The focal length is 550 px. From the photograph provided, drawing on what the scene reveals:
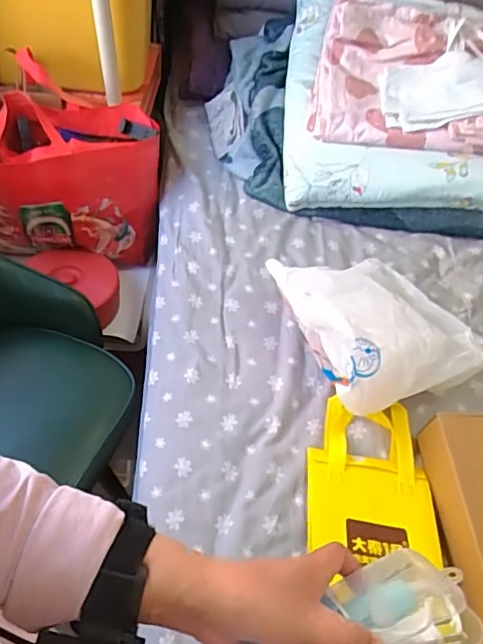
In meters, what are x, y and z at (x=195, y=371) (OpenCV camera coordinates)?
(-0.081, 0.085, 0.924)

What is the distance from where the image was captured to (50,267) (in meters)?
1.128

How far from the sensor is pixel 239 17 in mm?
1298

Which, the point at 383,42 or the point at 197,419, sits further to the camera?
the point at 383,42

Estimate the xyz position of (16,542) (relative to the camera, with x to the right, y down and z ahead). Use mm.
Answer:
(-126, 123, 289)

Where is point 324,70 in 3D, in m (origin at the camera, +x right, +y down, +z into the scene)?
(0.160, -0.503, 1.180)

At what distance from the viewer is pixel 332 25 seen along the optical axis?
117.2 cm

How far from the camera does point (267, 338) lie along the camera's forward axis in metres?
0.989

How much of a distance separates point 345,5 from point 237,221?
1.539 feet

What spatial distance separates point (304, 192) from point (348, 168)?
9.1 centimetres

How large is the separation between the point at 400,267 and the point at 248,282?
12.06 inches

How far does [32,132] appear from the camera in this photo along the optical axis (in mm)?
1120

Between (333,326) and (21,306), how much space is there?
551 mm

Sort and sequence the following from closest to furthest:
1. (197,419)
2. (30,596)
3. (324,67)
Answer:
(30,596)
(197,419)
(324,67)

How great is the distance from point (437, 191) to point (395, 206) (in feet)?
0.253

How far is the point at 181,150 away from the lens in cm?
127.6

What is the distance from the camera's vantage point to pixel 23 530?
0.292 meters

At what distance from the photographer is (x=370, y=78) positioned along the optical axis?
1204 millimetres

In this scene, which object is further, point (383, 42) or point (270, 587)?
point (383, 42)

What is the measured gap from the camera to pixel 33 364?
3.169ft

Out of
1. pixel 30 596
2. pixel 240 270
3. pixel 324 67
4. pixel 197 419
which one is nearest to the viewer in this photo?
pixel 30 596

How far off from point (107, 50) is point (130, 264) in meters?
0.443

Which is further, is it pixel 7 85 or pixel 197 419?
pixel 7 85
